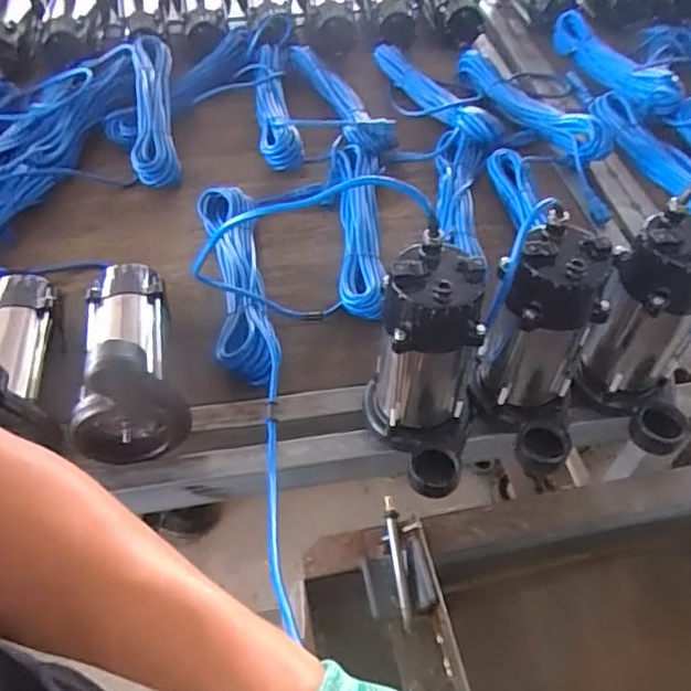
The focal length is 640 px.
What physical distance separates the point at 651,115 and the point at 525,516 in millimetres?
755

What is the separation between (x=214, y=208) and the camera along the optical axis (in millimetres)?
927

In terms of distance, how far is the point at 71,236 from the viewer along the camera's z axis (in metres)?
1.040

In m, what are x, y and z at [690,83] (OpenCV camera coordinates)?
(0.640, -0.486, 1.181)

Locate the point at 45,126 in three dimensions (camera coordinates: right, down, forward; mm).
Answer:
(-500, -366, 1062)

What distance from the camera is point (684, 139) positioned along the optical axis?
1.051 metres

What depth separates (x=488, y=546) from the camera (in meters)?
0.654

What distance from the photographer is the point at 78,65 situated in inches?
43.61

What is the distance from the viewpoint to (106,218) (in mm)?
1022

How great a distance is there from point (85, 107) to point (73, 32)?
0.648 ft

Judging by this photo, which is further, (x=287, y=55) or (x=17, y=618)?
(x=287, y=55)

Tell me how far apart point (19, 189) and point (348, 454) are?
0.675 meters

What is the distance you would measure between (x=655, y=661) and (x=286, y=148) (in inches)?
33.18

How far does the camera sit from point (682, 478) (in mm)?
682

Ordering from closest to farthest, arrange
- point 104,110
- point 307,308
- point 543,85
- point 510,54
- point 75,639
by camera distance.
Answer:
point 75,639, point 307,308, point 104,110, point 543,85, point 510,54

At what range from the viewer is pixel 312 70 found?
3.789 feet

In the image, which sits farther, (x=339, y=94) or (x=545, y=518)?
(x=339, y=94)

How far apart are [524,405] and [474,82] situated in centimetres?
67.8

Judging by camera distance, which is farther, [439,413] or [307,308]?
[307,308]

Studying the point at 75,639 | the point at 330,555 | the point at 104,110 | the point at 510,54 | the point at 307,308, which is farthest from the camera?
the point at 510,54

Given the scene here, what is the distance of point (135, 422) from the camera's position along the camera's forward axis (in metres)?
0.689

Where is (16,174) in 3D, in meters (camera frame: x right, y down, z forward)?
(-0.501, -0.259, 0.967)

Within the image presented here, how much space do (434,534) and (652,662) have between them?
31.1cm
